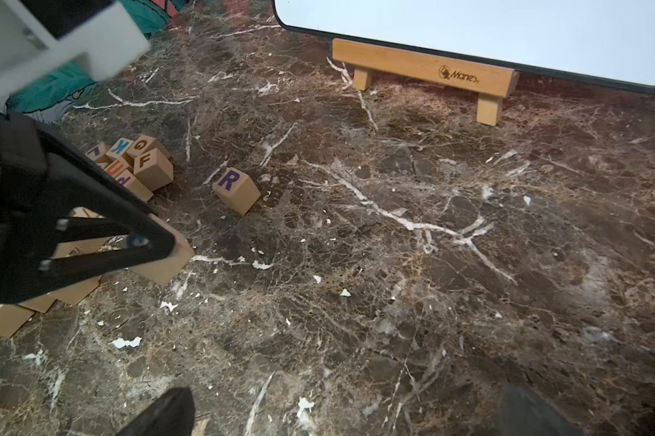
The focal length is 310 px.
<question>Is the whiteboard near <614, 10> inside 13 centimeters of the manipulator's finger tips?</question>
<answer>no</answer>
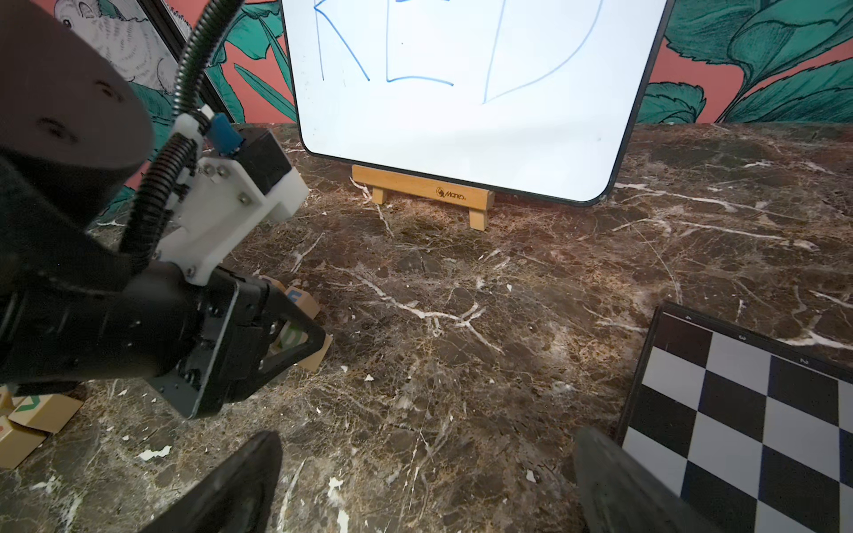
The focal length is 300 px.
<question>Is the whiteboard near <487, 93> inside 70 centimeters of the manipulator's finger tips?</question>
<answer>yes</answer>
